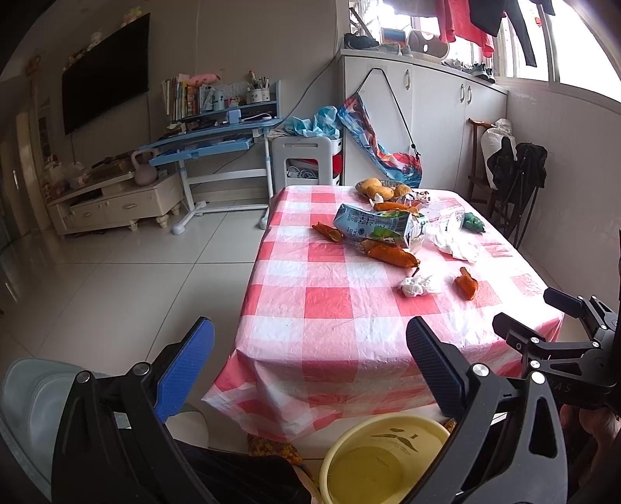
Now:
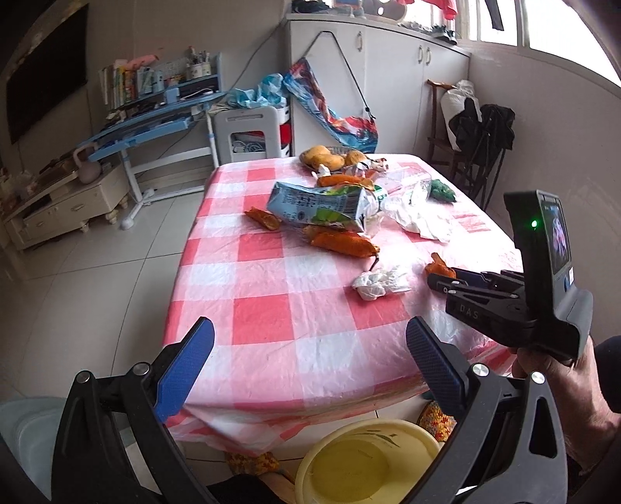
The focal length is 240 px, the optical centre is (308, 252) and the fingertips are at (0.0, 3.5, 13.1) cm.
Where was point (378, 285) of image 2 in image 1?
[418, 285]
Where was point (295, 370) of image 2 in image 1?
[353, 339]
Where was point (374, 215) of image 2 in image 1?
[417, 237]
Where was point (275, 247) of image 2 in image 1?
[338, 254]
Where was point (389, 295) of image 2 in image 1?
[426, 295]
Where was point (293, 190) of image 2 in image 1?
[356, 211]
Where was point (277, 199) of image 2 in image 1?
[342, 217]
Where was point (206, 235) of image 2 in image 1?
[280, 240]
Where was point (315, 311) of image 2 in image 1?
[370, 301]
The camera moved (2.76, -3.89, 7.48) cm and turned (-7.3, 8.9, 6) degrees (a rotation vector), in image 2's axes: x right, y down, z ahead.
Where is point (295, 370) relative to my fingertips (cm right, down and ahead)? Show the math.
In image 1: (353, 339)
Lens distortion: too large to triangulate
Estimated depth ~ 17.8 cm
Right of the camera ~ -1.1 cm
Down from the camera ~ 9.7 cm
From the fingertips = (right, down, depth) - fingertips = (-1.1, 9.7, 17.8) - (0.0, 3.5, 13.1) = (-1.1, 6.2, 4.7) cm
Would the fingertips close on that exact spot? no
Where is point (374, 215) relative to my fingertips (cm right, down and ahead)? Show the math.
In image 1: (417, 237)
Lens distortion: small
Without the rotation = (417, 237) rotated by (7.3, -8.9, -6) degrees = (373, 198)
Shift in y = 198 - 215 = -17 px
Pixels from centre = 198 - 252 = -54 px
Depth = (focal length * move down - pixels from centre * move ahead) / shift = (240 * (-3.89) - (-54) * 7.48) / (-17) = (-933.6 - (-403.92)) / (-17) = -529.68 / (-17) = 31.2 cm
Right of the camera ~ 8.8 cm
Down from the camera ~ -4.9 cm
From the fingertips = (right, down, depth) - fingertips = (8.8, -4.9, 31.2) - (0.0, 3.5, 13.1) = (8.8, -8.4, 18.1) cm
Would the fingertips close on that exact spot? no
